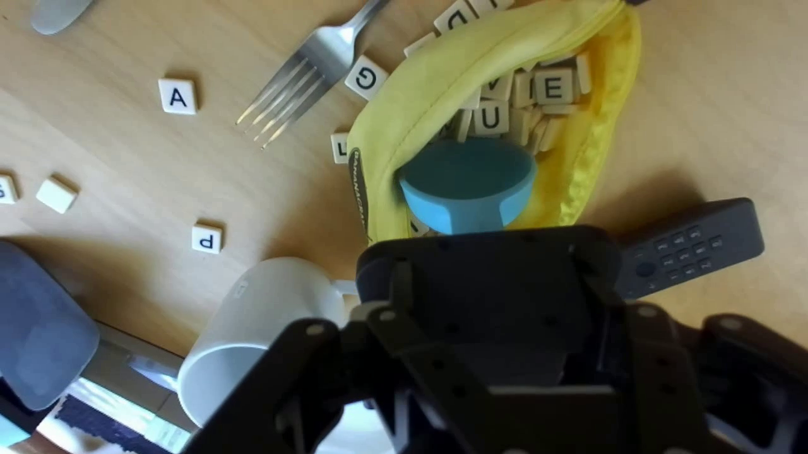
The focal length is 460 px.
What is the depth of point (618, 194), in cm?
29.6
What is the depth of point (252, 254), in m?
0.321
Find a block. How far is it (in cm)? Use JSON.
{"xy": [178, 96], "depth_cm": 26.5}
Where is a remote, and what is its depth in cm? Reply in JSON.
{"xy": [705, 238], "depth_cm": 27.7}
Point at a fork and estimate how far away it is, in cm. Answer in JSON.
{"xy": [315, 68], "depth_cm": 25.9}
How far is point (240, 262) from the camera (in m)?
0.325
